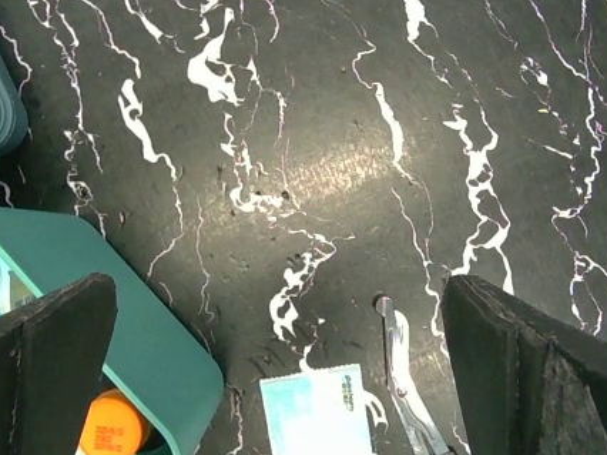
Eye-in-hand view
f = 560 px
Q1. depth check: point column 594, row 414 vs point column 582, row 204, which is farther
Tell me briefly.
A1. Point column 582, row 204, I'd say.

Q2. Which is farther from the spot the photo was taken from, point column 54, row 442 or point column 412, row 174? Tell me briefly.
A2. Point column 412, row 174 is the farther one.

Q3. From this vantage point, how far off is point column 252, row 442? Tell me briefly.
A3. 13.2 inches.

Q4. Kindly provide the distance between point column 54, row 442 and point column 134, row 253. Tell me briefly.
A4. Just about 9.2 inches.

